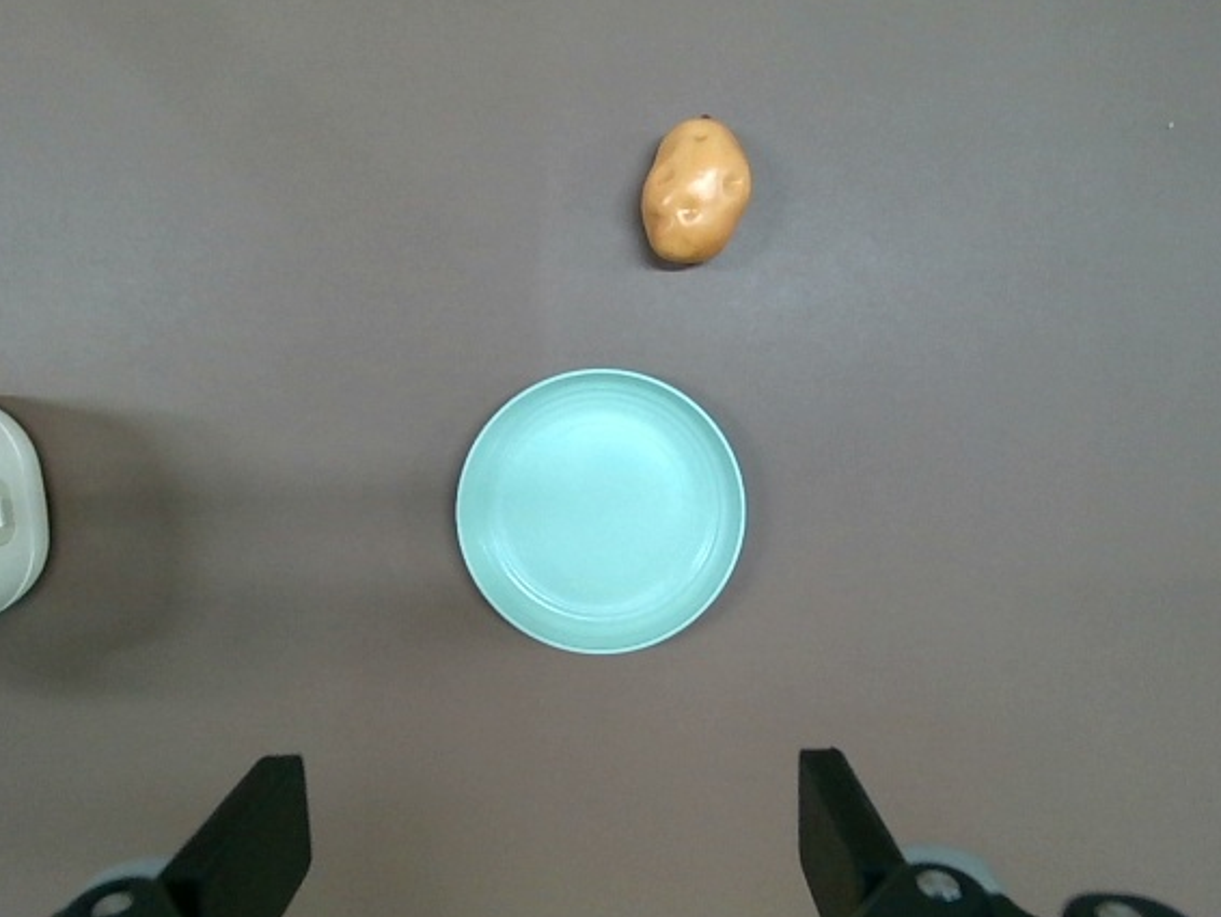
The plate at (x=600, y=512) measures 197 mm across.
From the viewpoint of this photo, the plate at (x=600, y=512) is 586 mm away.
